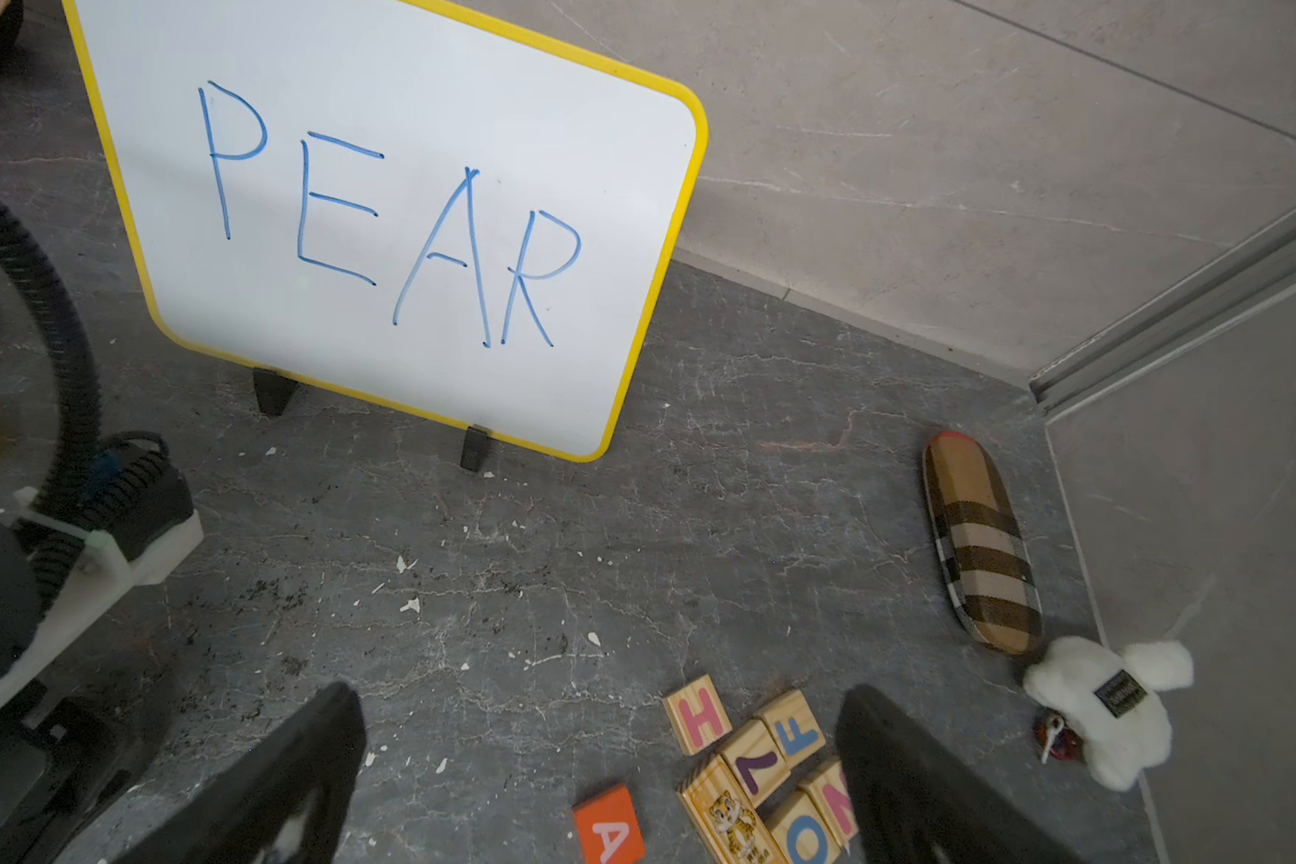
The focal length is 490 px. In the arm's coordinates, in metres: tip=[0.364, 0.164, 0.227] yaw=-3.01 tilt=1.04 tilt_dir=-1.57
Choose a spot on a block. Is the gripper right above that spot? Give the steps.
Block: at (608, 832)
Going straight down, the gripper lands at: (527, 739)
Offset right in the image ≈ 0.044 m
Offset up in the image ≈ -0.038 m
Image right, in the arm's axes = (cos(yaw), sin(yaw)) = (cos(-3.01), sin(-3.01)) = (-0.991, -0.131)
Image up, in the arm's axes = (-sin(yaw), cos(yaw)) = (0.131, -0.991)
Move = offset right × image right + offset up × image up = 0.044 × (-0.991, -0.131) + (-0.038) × (0.131, -0.991) = (-0.049, 0.032) m
Goal = tip + move = (0.364, 0.164) + (-0.049, 0.032) = (0.315, 0.196) m
Length of the move = √((-0.049)² + 0.032²) = 0.059 m
Lined up (within 0.02 m)? 0.059 ≥ 0.02, so no
